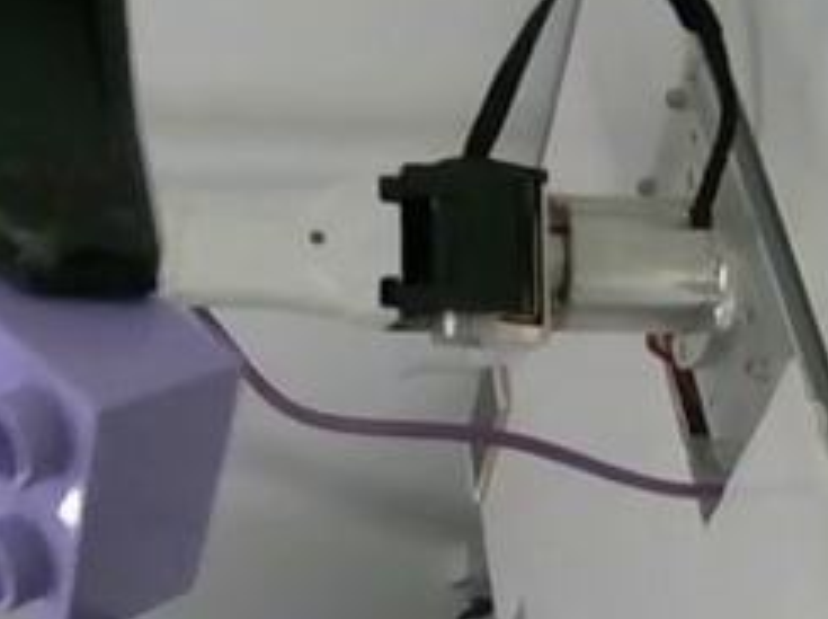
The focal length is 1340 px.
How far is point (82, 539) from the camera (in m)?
0.128
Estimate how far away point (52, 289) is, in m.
0.130
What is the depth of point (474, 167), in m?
0.594
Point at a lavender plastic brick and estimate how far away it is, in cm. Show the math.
Pixel: (59, 427)
Edge pixels: (0, 605), (73, 303)
Apparent size = sqrt((73 - 0)^2 + (605 - 303)^2) = 311 px
Real size: about 3.1 cm
Distance = focal length * real size / apparent size = 1340 * 3.1 / 311 = 13.4 cm
